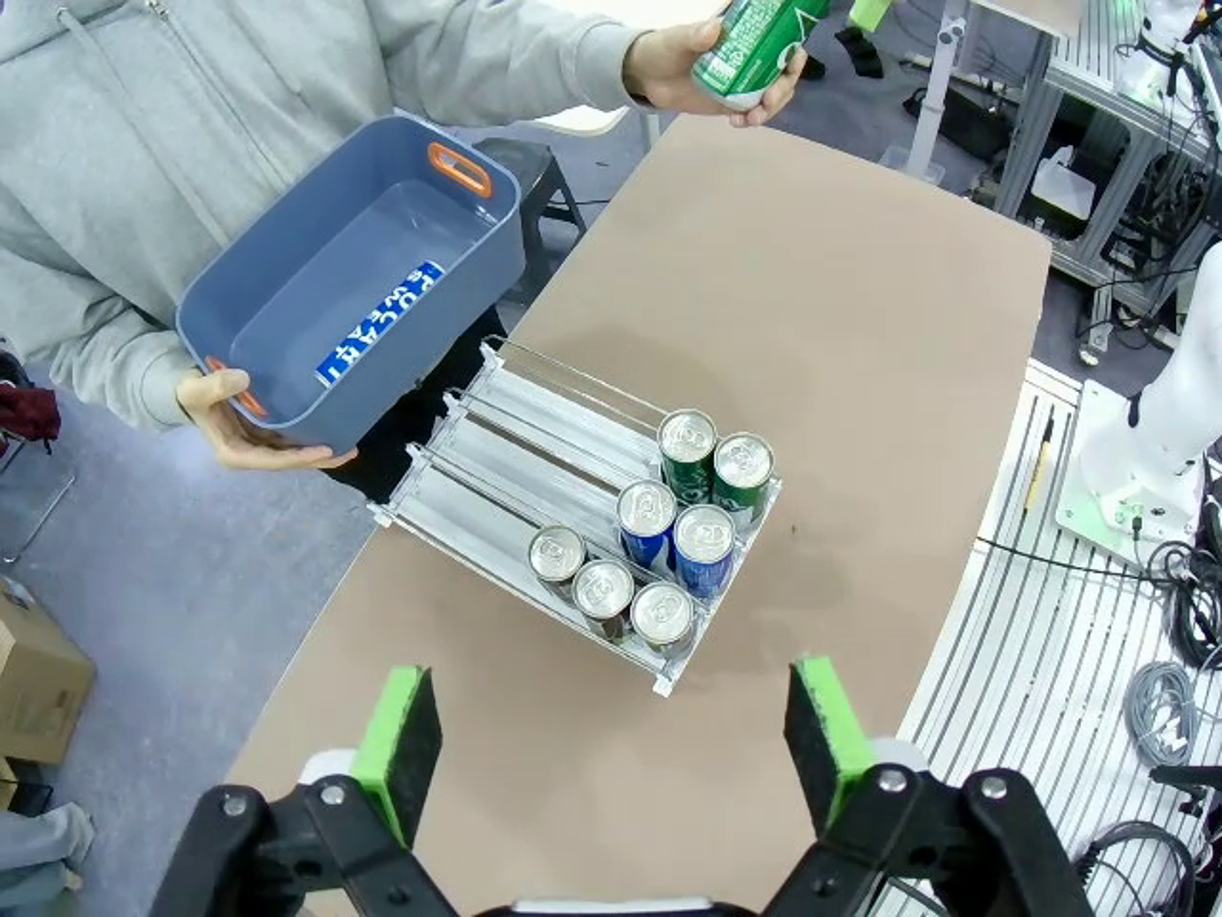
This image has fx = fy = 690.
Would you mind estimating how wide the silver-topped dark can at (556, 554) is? 4.9 cm
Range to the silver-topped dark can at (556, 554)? 58.5 cm
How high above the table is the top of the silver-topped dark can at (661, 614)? 12.8 cm
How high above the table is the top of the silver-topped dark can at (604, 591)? 12.9 cm
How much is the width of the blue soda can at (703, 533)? 4.5 cm
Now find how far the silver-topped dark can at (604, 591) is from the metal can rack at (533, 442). 25.3 cm
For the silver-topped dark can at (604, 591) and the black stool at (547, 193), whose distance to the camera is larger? The black stool
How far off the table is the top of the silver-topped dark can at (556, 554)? 12.6 cm
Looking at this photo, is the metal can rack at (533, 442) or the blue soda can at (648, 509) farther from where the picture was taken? The metal can rack
